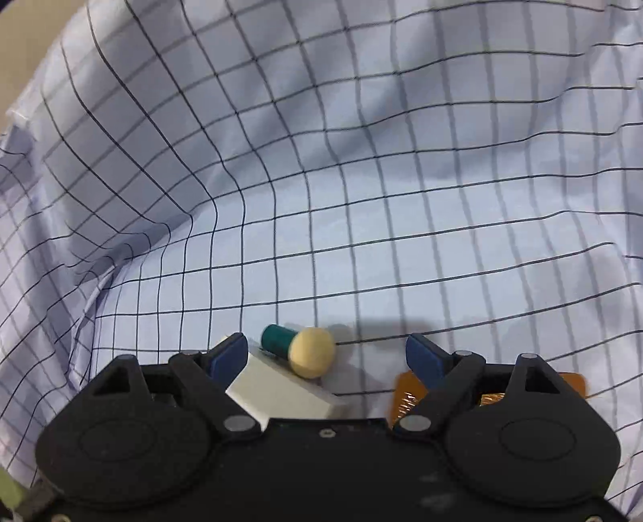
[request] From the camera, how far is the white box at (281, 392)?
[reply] Somewhere near 187 millimeters.
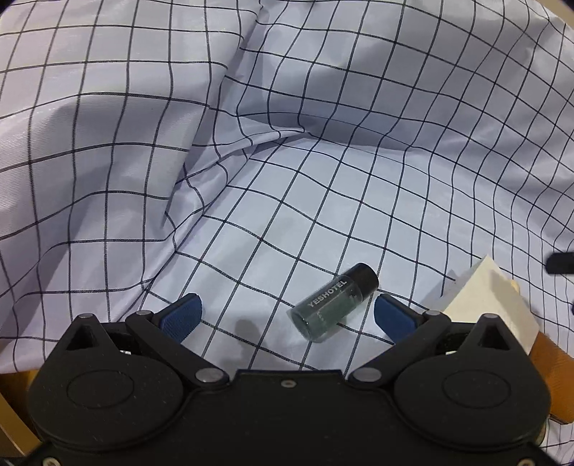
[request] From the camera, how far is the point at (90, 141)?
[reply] Somewhere near 134 millimeters.
